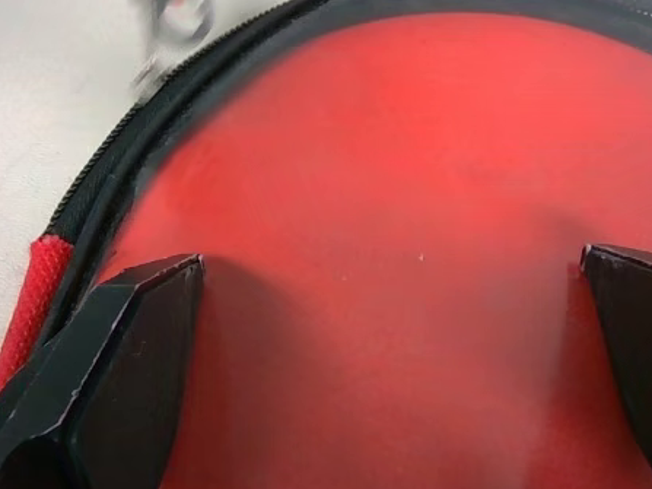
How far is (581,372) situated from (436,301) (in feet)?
0.084

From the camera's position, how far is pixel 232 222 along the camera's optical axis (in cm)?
10.4

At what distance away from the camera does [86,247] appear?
0.096 meters

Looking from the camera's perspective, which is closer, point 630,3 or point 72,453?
point 72,453

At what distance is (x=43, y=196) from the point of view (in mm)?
116

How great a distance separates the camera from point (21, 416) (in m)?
0.059

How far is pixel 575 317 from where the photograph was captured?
0.323 feet

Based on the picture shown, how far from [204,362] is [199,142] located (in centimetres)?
4.0

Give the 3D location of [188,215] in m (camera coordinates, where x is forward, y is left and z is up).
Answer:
(0.103, 0.025, 0.005)

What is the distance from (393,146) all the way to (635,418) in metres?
0.060

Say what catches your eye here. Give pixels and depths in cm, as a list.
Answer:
- red panel [406, 153]: 10.9 cm

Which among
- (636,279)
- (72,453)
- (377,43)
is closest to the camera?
(72,453)

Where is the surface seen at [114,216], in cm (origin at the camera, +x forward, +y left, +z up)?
(10.0, 3.7, 0.5)

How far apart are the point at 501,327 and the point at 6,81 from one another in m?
0.117

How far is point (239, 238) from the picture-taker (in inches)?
4.04

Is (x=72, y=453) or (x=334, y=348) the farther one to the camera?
(x=334, y=348)

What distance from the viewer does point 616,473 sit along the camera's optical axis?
0.089m

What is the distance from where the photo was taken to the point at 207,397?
0.093 metres
